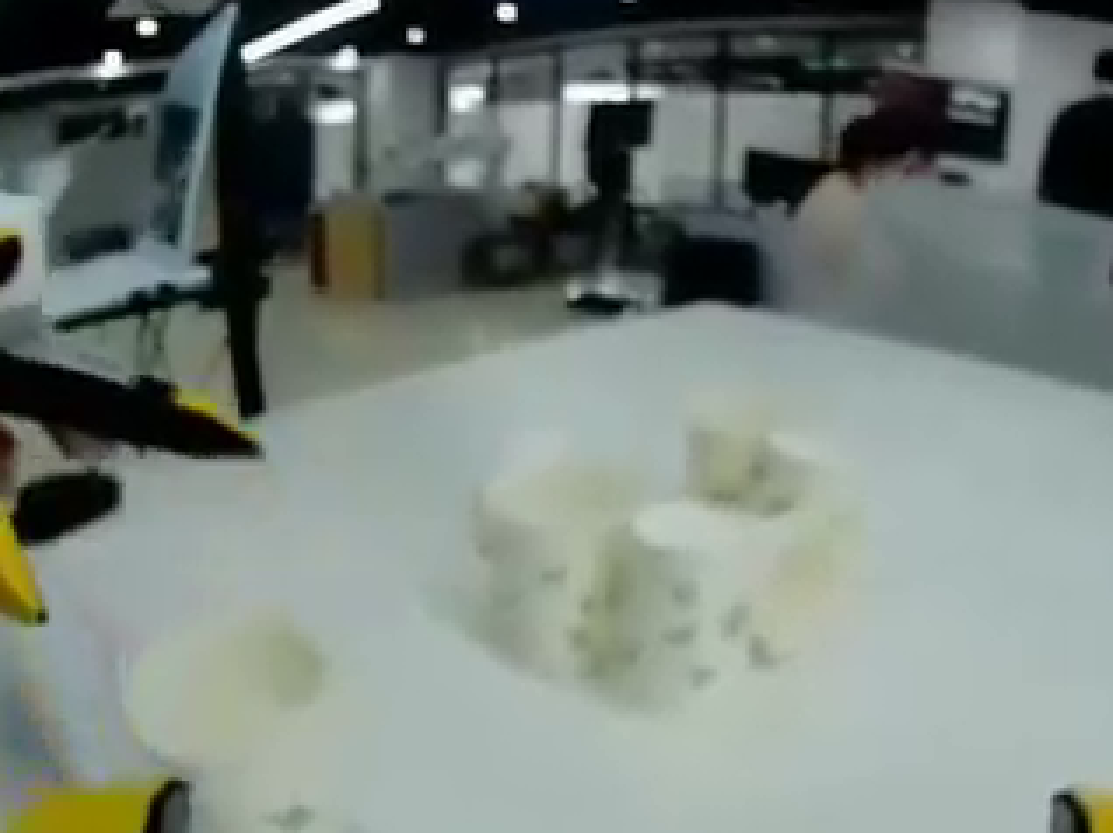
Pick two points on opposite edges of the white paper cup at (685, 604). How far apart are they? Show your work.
Real size ≈ 6.1 cm
Edge pixels: (615, 596), (751, 613)
Size in pixels = √((751 - 615)² + (613 - 596)²) = 137 px
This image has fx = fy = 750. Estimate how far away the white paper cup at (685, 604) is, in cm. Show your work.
Depth = focal length × real size / size in pixels = 750 × 6.1 / 137 = 33.4 cm
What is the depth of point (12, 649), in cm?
31.7
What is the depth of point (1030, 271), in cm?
97.8
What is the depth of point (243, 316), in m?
0.76
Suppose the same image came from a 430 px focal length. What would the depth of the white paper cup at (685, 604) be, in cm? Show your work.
Depth = focal length × real size / size in pixels = 430 × 6.1 / 137 = 19.1 cm
